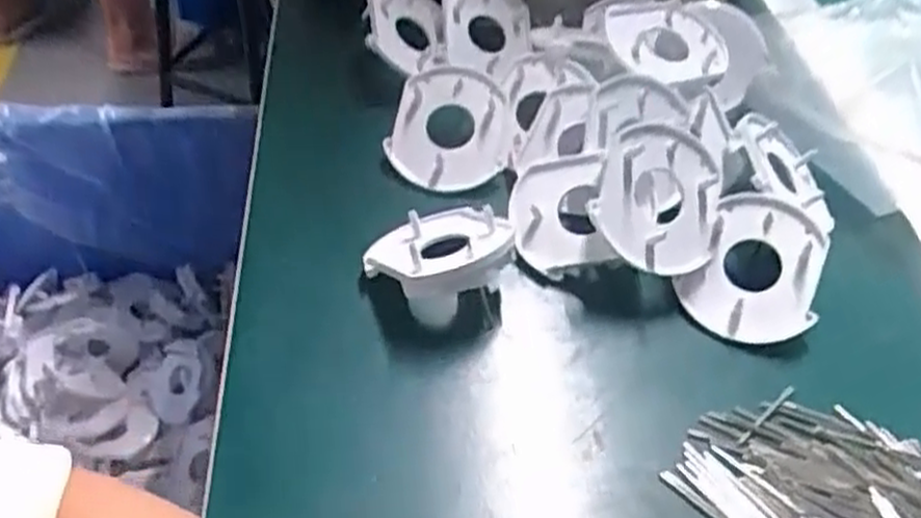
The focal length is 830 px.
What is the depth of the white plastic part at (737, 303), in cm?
38.1
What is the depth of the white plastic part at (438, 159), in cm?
43.6
